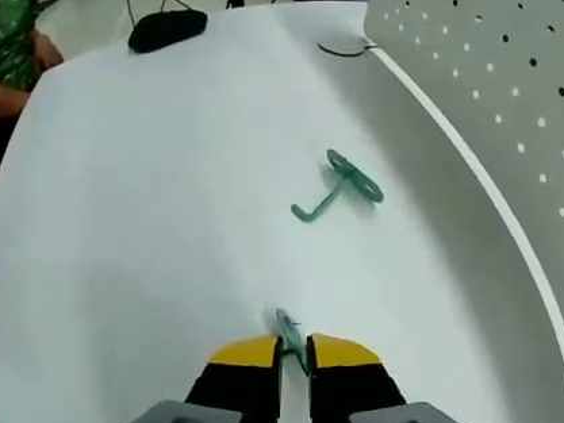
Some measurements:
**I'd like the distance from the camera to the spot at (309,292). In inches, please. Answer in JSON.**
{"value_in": 5.6}

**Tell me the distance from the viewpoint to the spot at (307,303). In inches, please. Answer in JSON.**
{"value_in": 5.5}

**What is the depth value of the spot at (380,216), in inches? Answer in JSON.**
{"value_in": 6.5}

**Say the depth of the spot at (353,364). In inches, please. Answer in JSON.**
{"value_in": 3.1}

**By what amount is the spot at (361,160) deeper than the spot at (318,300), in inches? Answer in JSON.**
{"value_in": 1.8}

